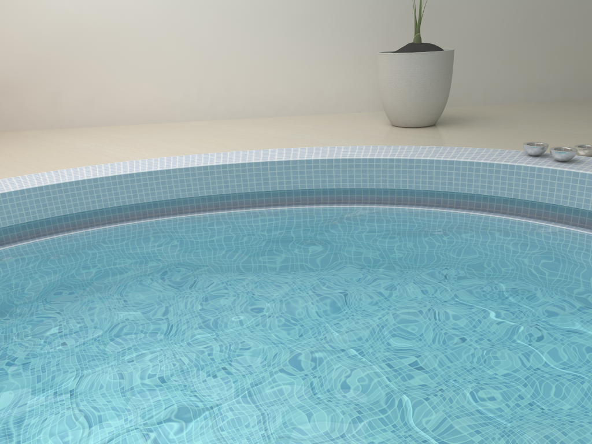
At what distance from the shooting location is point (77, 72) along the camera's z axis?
213 inches

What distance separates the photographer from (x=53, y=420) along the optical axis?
1606 mm

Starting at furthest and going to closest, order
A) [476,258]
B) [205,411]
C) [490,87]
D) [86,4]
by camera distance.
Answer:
1. [490,87]
2. [86,4]
3. [476,258]
4. [205,411]

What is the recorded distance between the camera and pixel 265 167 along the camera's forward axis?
3336 millimetres

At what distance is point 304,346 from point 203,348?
380 millimetres

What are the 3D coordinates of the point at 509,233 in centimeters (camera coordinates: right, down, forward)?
(118, 7, 283)

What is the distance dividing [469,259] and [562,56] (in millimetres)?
3988

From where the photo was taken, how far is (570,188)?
2776mm

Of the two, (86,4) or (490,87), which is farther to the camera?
(490,87)

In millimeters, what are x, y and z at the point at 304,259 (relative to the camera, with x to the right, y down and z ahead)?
(43, 193, 2655)

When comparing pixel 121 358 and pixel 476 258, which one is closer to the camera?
pixel 121 358

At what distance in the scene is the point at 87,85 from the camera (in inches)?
215

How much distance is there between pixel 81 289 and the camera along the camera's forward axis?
245cm

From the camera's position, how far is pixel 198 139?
15.0 ft

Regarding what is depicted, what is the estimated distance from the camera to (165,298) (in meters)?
2.33

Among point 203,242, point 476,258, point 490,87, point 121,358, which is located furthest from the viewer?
point 490,87

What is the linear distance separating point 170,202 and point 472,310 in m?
2.11

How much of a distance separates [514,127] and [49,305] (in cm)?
379

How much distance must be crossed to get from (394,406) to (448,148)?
7.15 ft

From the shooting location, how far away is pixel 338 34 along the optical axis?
5.31m

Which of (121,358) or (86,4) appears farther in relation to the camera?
(86,4)

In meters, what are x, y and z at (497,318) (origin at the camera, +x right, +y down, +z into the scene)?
(0.80, 0.38, 2.02)

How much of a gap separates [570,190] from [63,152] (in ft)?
12.4
